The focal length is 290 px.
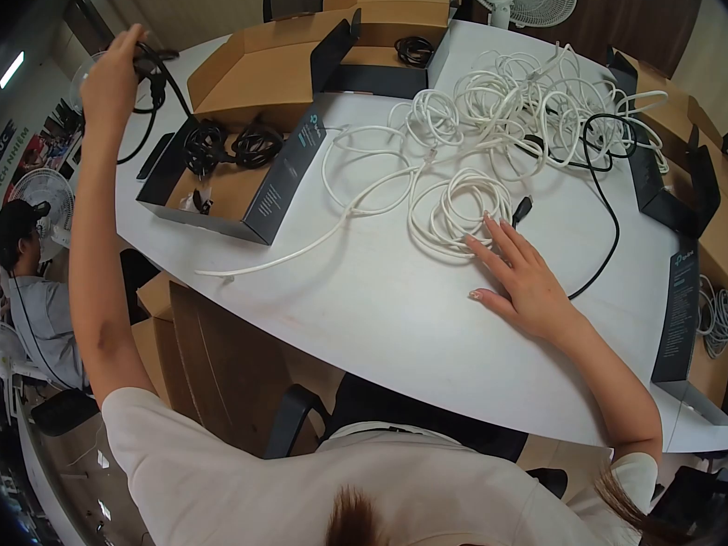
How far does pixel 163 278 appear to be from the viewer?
0.661 meters

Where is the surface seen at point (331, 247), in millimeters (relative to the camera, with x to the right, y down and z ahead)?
(-44, -34, 385)

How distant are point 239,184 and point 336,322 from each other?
0.320 meters

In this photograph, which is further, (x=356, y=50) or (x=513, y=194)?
(x=356, y=50)

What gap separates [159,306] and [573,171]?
1060mm

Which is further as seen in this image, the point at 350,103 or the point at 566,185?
the point at 350,103

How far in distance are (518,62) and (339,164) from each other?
420mm

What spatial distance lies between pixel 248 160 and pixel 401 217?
31.2 cm

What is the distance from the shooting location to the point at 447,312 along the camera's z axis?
32.4 cm

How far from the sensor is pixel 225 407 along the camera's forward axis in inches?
23.34

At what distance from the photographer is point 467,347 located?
30.3 cm

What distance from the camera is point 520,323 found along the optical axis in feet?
0.949

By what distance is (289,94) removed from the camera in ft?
1.398

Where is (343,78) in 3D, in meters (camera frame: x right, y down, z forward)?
(-0.050, -0.426, 0.516)

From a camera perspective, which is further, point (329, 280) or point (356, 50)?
point (356, 50)

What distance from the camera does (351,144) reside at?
44.5cm

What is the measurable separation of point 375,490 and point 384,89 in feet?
2.174

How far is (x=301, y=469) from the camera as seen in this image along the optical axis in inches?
7.40

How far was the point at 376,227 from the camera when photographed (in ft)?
1.264

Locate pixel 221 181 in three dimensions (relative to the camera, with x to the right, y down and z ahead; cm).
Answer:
(-27.3, -17.3, 47.5)

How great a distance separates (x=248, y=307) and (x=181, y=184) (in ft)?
1.137
